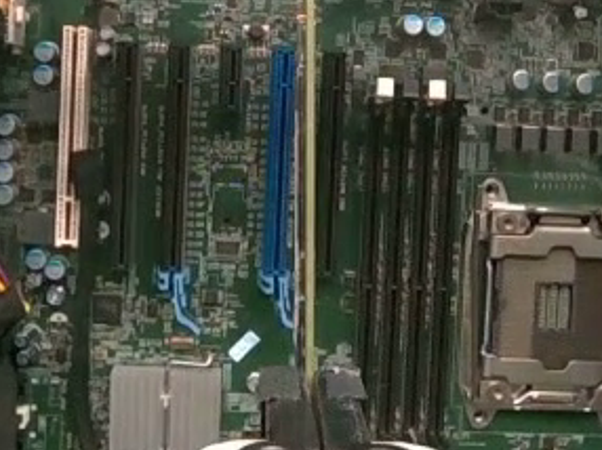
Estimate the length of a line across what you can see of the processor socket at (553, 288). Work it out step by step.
Actual span ≈ 8.2 cm
Endpoints: (550, 408), (555, 209)
Span in the image = √((555 - 550)² + (408 - 209)²) = 199 px
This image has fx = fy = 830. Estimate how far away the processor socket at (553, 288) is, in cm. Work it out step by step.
Distance = focal length × actual span / span in the image = 830 × 8.2 / 199 = 34.2 cm
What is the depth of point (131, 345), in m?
0.337
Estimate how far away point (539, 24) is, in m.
0.339
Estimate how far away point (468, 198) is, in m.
0.339
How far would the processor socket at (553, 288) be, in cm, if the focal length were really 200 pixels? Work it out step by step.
Distance = focal length × actual span / span in the image = 200 × 8.2 / 199 = 8.2 cm
